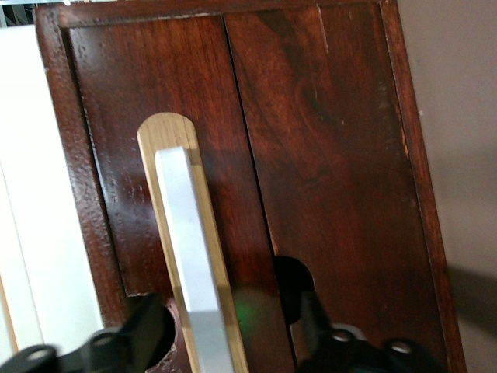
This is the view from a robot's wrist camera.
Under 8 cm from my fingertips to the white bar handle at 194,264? yes
